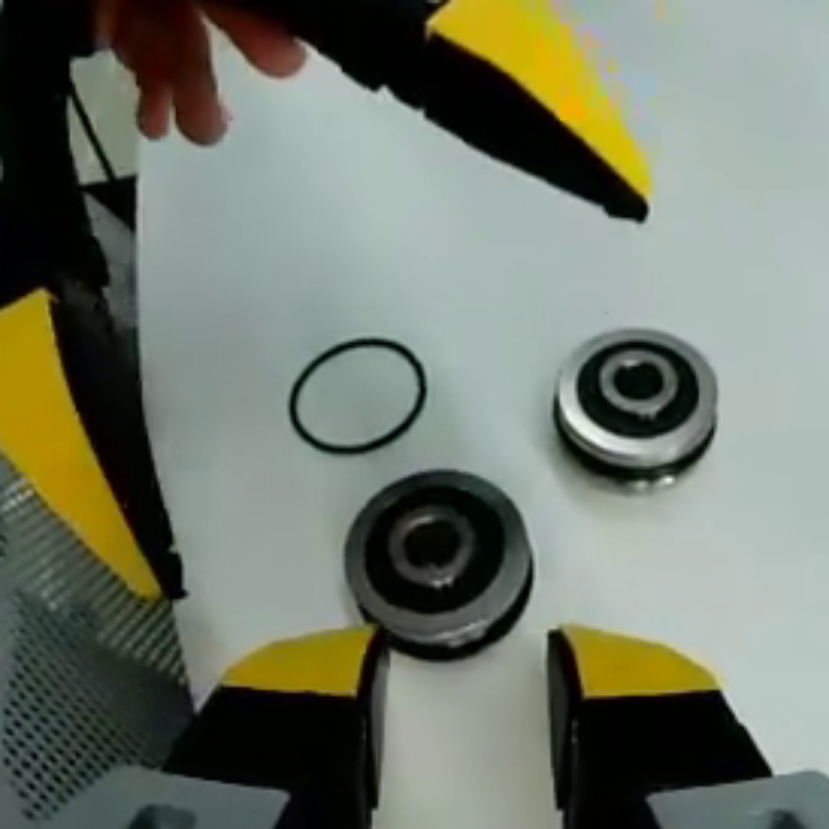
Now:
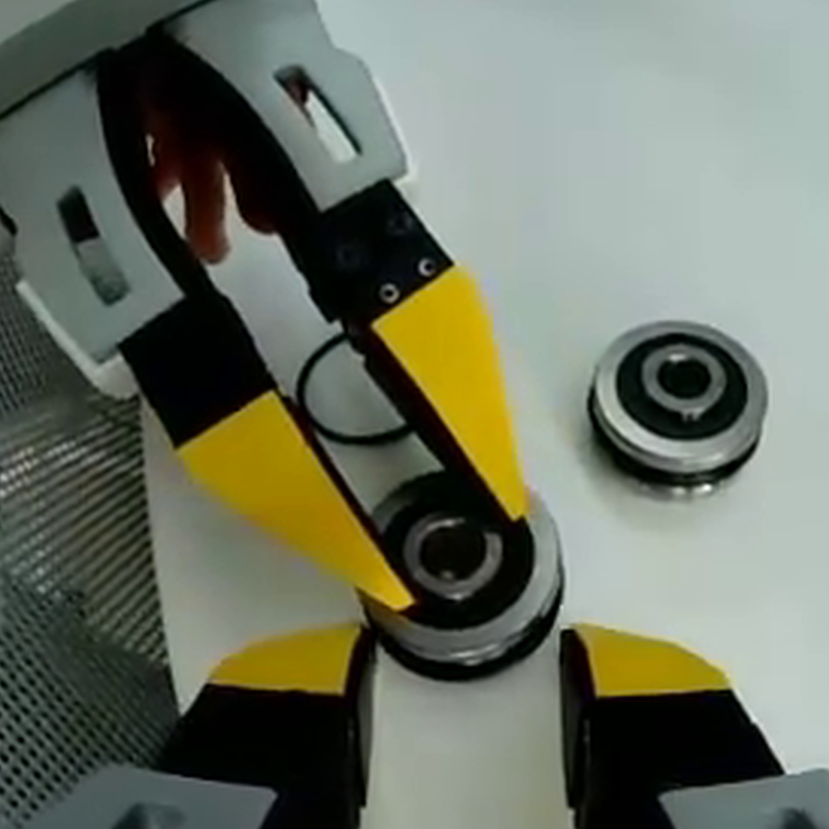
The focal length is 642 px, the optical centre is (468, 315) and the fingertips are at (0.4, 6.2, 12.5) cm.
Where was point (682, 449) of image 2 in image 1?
[639, 446]
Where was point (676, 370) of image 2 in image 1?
[631, 374]
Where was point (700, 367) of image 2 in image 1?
[653, 370]
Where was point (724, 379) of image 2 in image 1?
[676, 380]
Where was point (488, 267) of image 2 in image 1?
[455, 282]
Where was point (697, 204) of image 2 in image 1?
[657, 212]
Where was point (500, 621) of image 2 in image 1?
[476, 605]
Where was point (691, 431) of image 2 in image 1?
[647, 429]
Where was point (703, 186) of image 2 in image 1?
[663, 193]
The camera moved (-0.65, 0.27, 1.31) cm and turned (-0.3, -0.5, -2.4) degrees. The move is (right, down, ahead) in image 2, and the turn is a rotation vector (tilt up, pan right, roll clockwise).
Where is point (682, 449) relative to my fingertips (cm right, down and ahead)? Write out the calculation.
In image 1: (639, 446)
Lens distortion: too large to triangulate
Depth by eye ≈ 13.2 cm
Right of the camera ≈ 4.6 cm
Down from the camera ≈ 2.9 cm
From the fingertips = (right, down, depth) − fingertips = (4.6, 2.9, 13.2) − (0.4, 6.2, 12.5) = (4.2, -3.3, 0.7) cm
Between the fingers? no
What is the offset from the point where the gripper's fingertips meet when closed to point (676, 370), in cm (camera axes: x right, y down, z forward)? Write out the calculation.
In image 1: (631, 374)
Lens distortion: small
Corrected for the turn = (631, 374) rotated by (0.3, 0.5, 2.4) degrees = (634, 378)
Parallax in x = 634 − 676 = -42 px
Pixels from centre = 634 − 468 = 166 px
Depth = (focal length × move right − pixels from centre × move ahead) ÷ parallax = (642 × (-0.65) − 166 × 1.31) ÷ (-42) = (-417.3 − 217.46) ÷ (-42) = -634.76 ÷ (-42) = 15.1 cm
Right of the camera ≈ 5.1 cm
Down from the camera ≈ 1.3 cm
From the fingertips = (right, down, depth) − fingertips = (5.1, 1.3, 15.1) − (0.4, 6.2, 12.5) = (4.7, -4.9, 2.6) cm
Between the fingers? no
